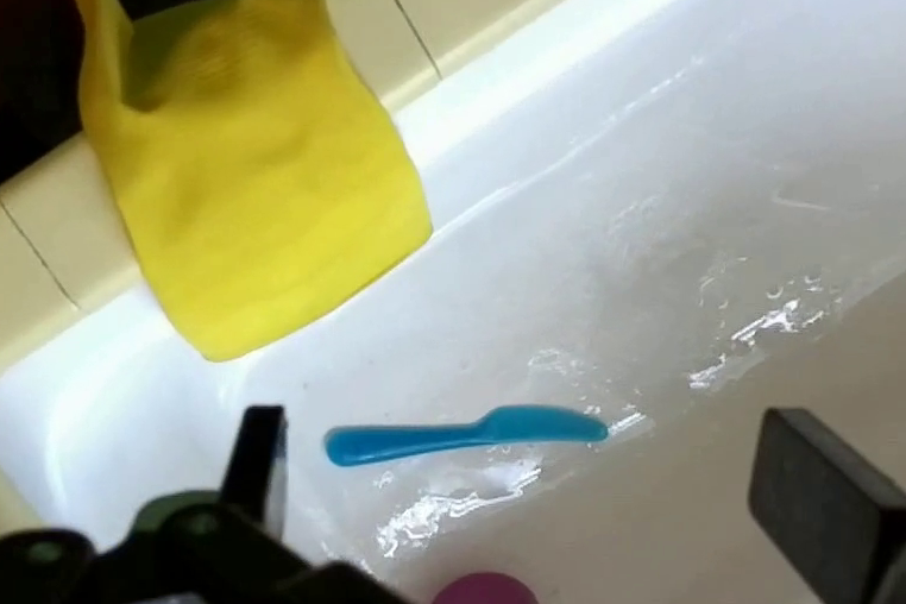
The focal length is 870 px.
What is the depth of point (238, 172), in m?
0.307
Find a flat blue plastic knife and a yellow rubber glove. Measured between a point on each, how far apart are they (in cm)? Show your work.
Flat blue plastic knife: pixel (464, 434), depth: about 53.9 cm
Yellow rubber glove: pixel (263, 187), depth: about 31.2 cm
Difference across the image: about 15.1 cm
Depth difference = 53.9 - 31.2 = 22.7 cm
Straight-line distance = sqrt(difference across the image^2 + depth difference^2) = sqrt(15.1^2 + 22.7^2) = 27.3 cm
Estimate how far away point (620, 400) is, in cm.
54.1
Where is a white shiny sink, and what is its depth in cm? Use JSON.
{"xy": [727, 212], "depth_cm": 51.8}
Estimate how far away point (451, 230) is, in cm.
50.5
